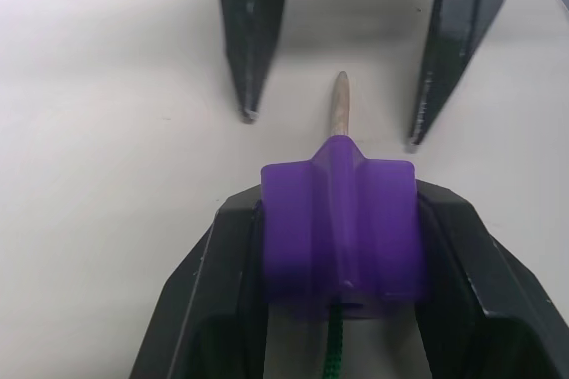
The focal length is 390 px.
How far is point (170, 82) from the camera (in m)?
0.123
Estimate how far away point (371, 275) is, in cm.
6.8
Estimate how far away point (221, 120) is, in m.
0.115
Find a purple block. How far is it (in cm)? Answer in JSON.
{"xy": [342, 243], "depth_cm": 6.8}
